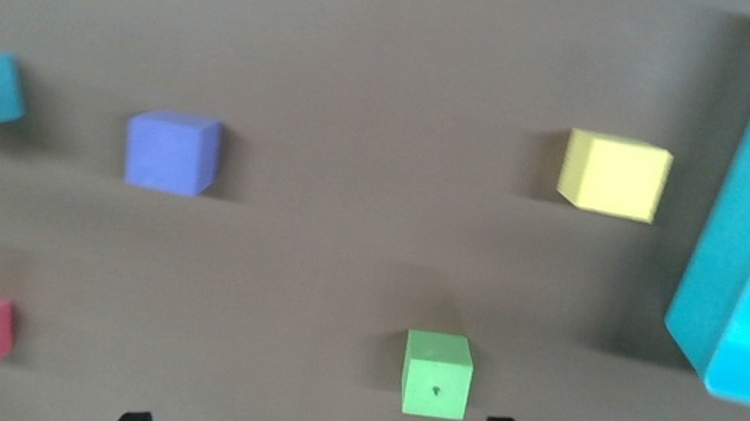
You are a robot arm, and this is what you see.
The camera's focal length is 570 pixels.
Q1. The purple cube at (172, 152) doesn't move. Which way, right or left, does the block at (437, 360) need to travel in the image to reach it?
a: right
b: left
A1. b: left

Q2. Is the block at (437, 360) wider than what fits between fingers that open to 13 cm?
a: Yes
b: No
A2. b: No

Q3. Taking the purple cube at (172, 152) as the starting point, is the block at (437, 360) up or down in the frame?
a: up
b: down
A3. b: down

